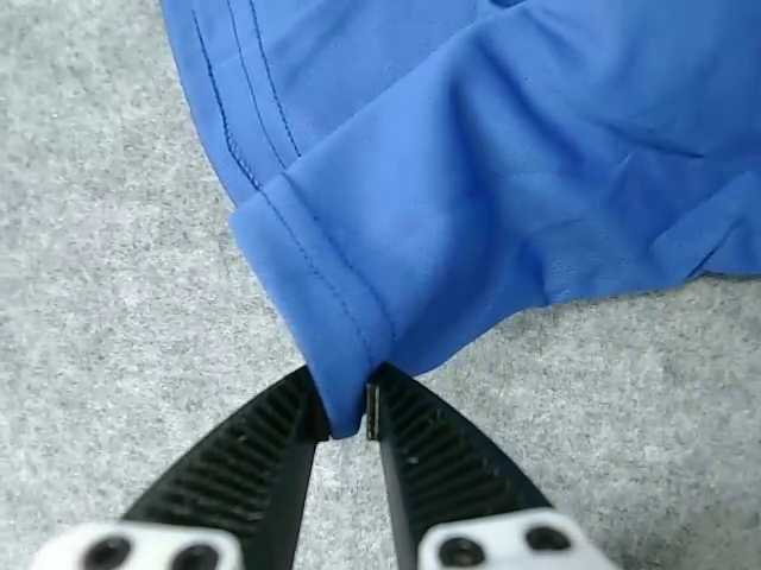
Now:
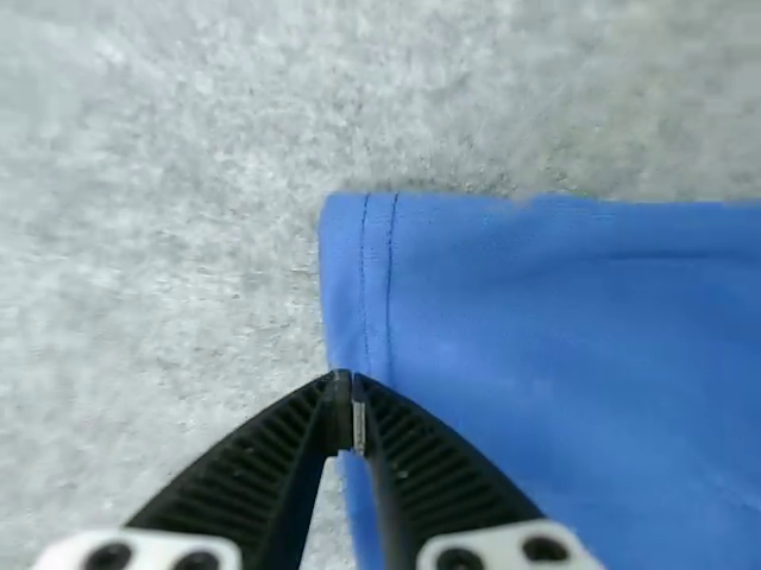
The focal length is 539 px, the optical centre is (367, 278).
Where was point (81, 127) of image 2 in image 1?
out of view
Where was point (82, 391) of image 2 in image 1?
[17, 116]
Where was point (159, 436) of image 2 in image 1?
[82, 153]
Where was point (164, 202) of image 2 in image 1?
out of view
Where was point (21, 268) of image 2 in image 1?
out of view
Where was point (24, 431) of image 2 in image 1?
out of view
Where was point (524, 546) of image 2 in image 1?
on the gripper
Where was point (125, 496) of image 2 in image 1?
[61, 232]
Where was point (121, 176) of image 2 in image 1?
out of view
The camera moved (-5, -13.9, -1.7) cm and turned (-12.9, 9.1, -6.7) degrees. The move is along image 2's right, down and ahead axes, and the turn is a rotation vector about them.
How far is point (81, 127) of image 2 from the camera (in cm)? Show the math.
Same point in image 1: out of view, so can't triangulate
Depth ≈ 13.0 cm
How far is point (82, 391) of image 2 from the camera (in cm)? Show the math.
Same point in image 1: (17, 116)
Lens distortion: small
Corrected for the turn = (17, 116) rotated by (12.9, -9.1, 6.7) degrees = (-139, -122)
Disparity in y = -122 − 391 = -513 px
Pixels from centre = -122 − 278 = -400 px
Depth = (focal length × move down − pixels from centre × move ahead) / disparity = (539 × (-13.9) − (-400) × (-1.7)) / (-513) = (-7492.1 − 680) / (-513) = -8172.1 / (-513) = 15.9 cm
